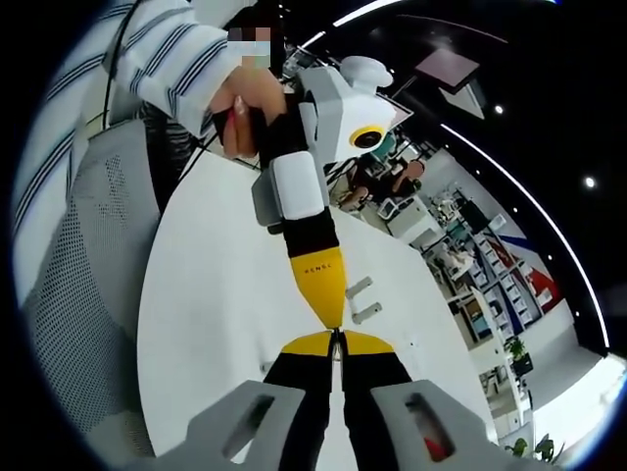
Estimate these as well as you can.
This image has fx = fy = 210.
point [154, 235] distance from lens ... 0.238 meters
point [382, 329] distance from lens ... 0.452 meters
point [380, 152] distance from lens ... 1.780 meters
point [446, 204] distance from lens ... 4.134 meters
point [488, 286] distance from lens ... 3.662 meters
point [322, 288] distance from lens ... 0.105 meters
